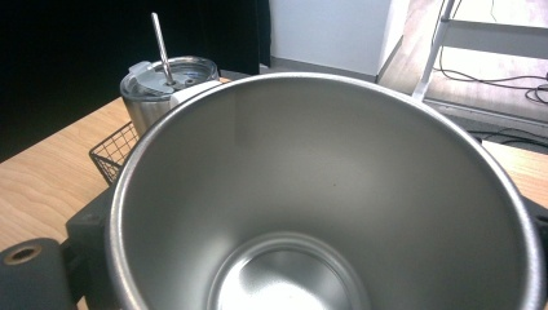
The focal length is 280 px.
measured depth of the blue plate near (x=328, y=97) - not in frame
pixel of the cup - (x=169, y=80)
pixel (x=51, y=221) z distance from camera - 34 cm
